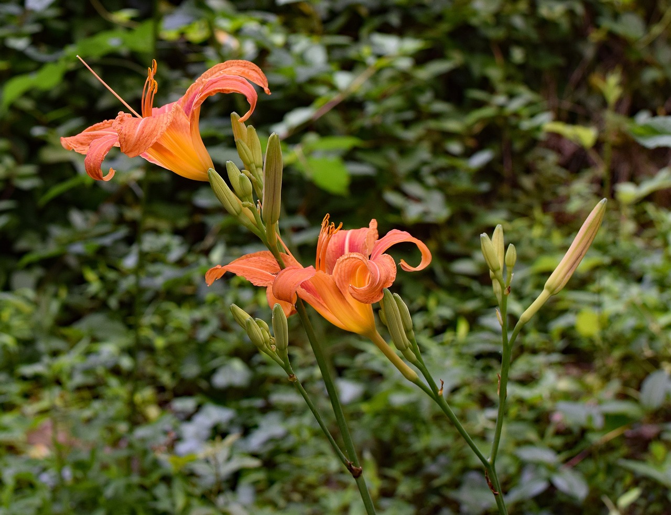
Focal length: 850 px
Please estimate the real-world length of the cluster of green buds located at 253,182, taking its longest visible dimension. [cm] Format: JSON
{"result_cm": 6}

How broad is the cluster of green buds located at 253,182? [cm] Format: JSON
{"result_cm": 3}

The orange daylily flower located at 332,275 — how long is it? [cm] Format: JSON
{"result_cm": 10}

